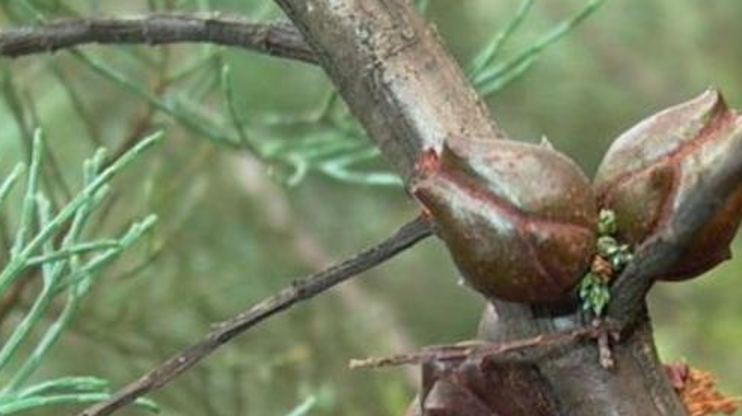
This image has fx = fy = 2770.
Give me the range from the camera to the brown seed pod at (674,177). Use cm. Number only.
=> 32.6
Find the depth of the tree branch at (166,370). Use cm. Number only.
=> 34.3
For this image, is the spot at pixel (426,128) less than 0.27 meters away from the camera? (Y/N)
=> N
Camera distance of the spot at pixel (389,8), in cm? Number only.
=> 34.0
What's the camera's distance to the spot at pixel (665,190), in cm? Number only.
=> 32.6
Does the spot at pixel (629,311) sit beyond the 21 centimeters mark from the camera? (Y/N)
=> Y
